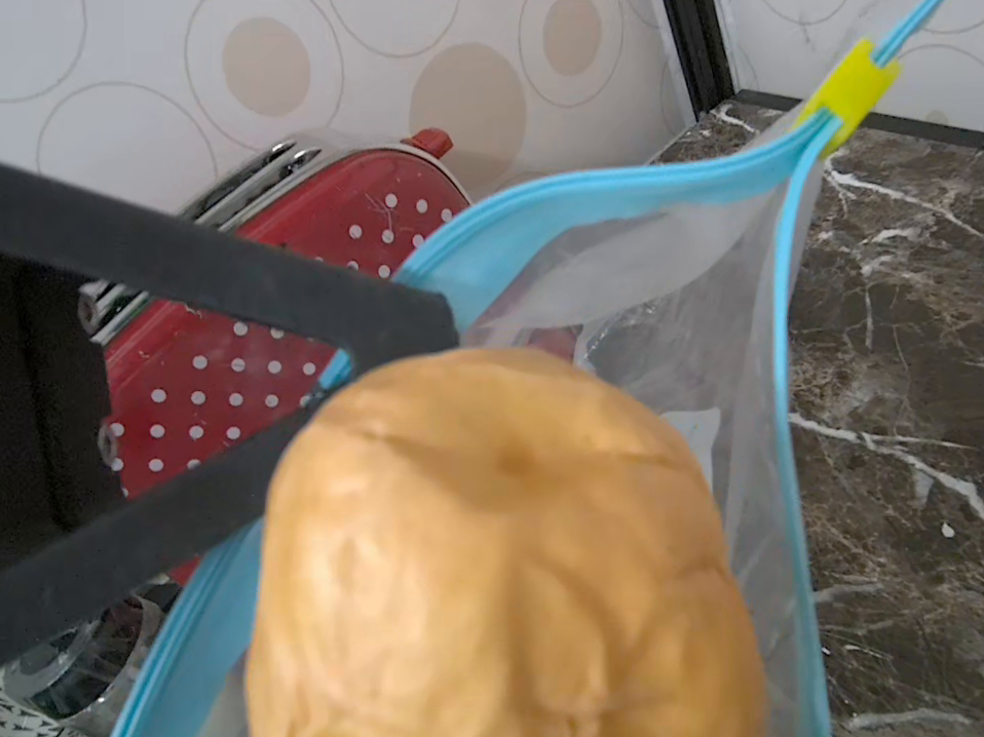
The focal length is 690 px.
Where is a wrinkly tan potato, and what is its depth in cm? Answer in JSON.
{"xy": [499, 644], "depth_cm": 6.1}
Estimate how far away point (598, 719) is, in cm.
6.3
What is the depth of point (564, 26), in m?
0.567
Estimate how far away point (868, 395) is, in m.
0.356
